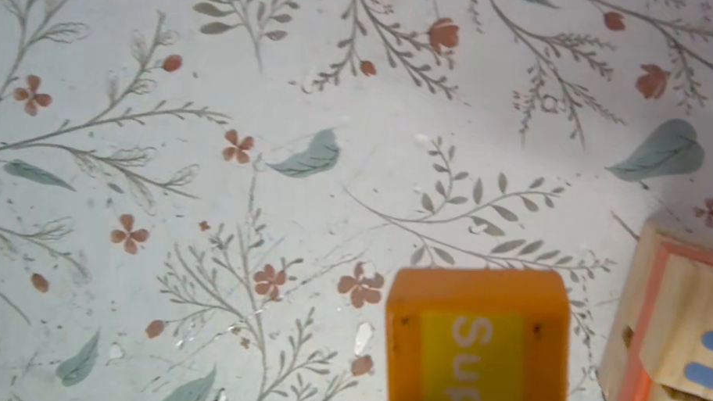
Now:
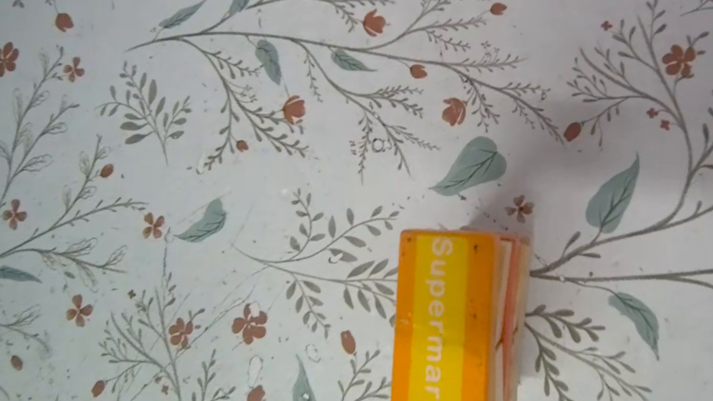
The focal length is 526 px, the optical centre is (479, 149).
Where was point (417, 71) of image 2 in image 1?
[612, 21]
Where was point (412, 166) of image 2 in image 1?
[589, 137]
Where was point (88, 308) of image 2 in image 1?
[142, 233]
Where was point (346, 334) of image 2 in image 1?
hidden
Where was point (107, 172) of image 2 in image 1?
[172, 65]
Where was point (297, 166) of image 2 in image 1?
[440, 109]
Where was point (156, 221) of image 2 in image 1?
[242, 142]
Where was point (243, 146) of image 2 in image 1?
[369, 69]
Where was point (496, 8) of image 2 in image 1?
out of view
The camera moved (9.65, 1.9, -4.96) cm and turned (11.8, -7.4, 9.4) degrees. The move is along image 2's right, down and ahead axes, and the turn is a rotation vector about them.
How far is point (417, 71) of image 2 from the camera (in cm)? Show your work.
Same point in image 1: (612, 21)
Lens distortion: small, but non-square pixels can throw off triangulation
Depth ≈ 23.8 cm
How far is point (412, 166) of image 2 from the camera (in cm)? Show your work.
Same point in image 1: (589, 137)
Lens distortion: small
With the camera's turn undone = (589, 137) rotated by (-11.8, 7.4, -9.4) degrees = (670, 223)
Disparity in x = 670 − 412 = 258 px
Pixels from centre = 670 − 479 = 191 px
Depth = (focal length × move right − pixels from centre × move ahead) ÷ disparity = (526 × 9.65 − 191 × (-4.96)) ÷ 258 = (5075.9 − (-947.36)) ÷ 258 = 6023.26 ÷ 258 = 23.3 cm
